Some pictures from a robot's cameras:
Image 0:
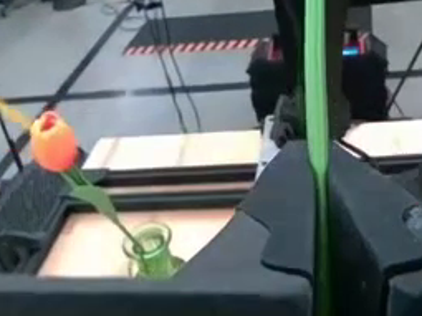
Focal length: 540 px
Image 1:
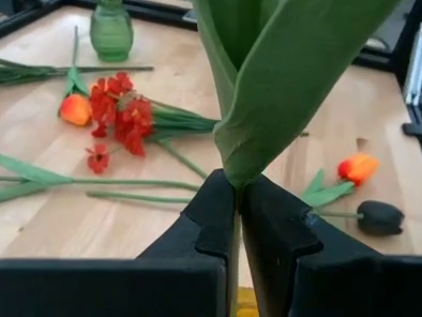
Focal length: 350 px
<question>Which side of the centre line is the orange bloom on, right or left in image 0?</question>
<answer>Left</answer>
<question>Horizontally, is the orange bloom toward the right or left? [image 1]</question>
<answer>Right</answer>
